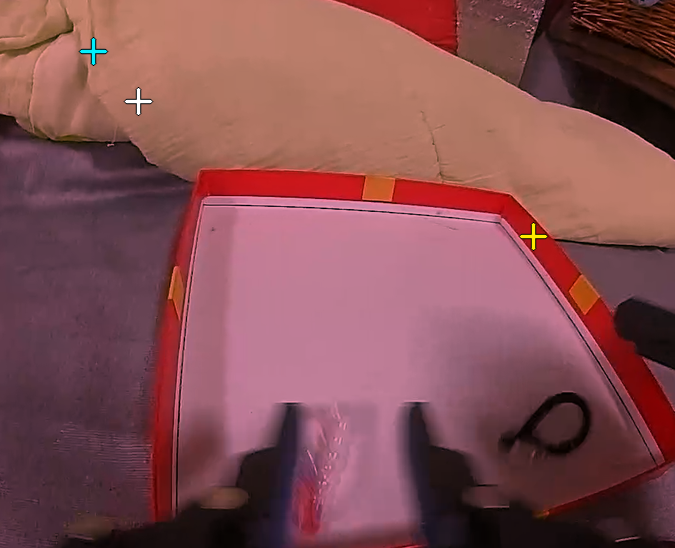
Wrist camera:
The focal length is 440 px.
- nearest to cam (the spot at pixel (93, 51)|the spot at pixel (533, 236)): the spot at pixel (93, 51)
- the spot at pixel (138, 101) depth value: 27.4 centimetres
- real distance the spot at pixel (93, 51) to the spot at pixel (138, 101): 5.8 centimetres
